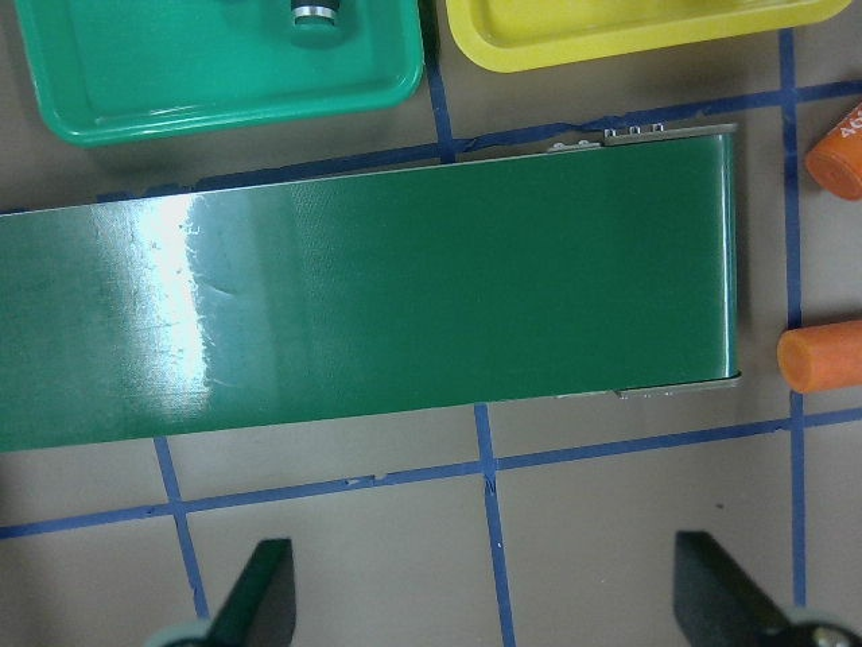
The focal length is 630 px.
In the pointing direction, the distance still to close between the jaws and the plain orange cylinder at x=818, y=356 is 27 cm.
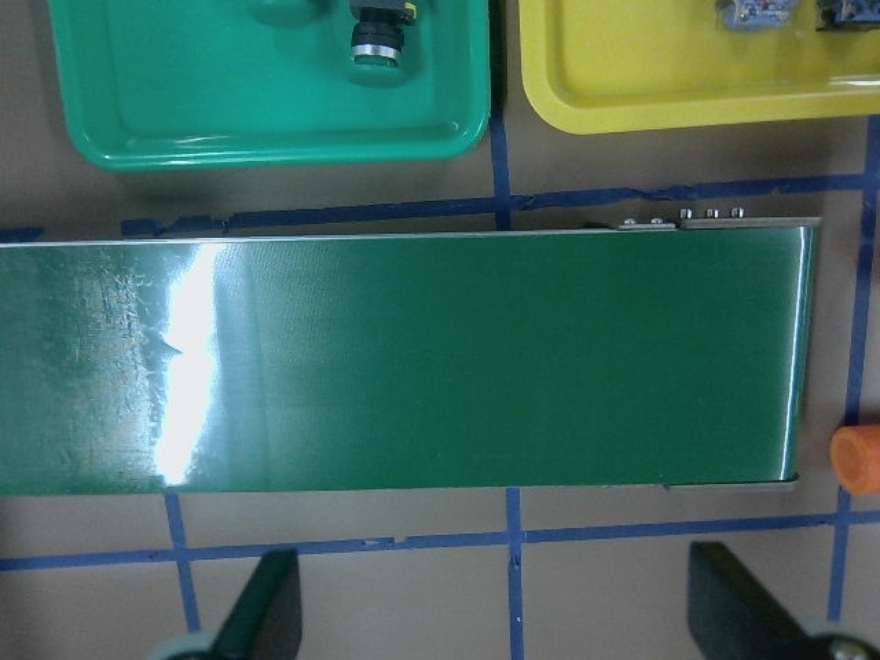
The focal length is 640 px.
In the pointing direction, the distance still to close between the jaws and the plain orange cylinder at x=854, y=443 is 26 cm.
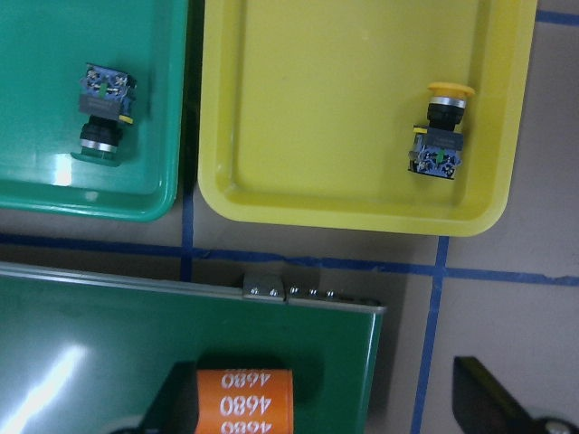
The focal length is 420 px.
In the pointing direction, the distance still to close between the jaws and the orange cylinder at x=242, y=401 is 12 cm.
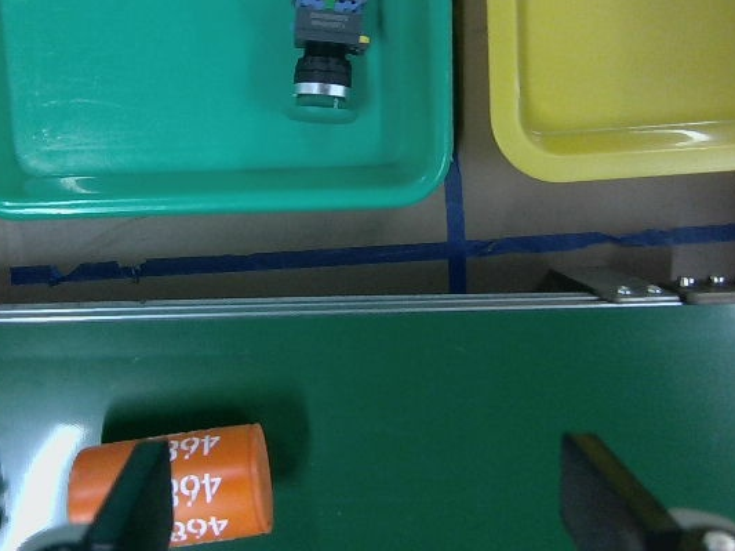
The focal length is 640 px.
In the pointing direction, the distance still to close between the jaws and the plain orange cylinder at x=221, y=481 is 10 cm.
